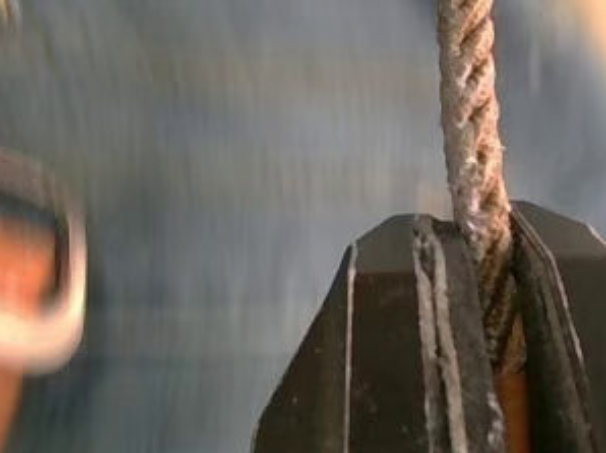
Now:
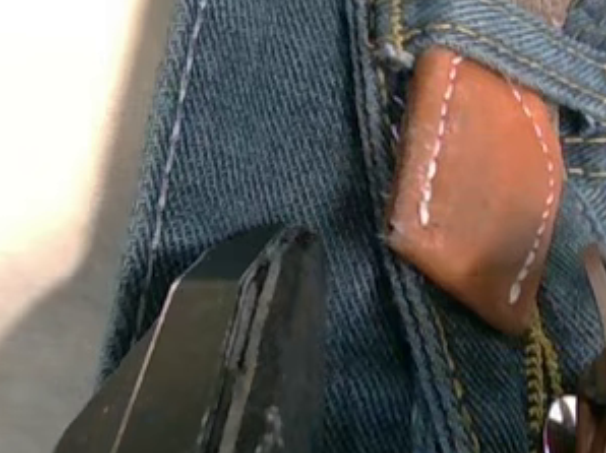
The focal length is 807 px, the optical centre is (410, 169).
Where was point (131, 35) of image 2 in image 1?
out of view
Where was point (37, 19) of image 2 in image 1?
out of view
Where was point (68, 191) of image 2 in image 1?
out of view
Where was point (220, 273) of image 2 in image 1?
on the gripper
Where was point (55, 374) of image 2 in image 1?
out of view
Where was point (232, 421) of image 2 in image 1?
on the gripper
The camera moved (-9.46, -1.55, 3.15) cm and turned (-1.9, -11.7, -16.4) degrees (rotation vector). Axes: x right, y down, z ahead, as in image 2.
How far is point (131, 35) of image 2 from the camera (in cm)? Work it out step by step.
In image 1: out of view, so can't triangulate
Depth by eye: about 10.3 cm
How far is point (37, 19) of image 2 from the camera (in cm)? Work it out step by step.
In image 1: out of view, so can't triangulate
Depth by eye: about 9.9 cm
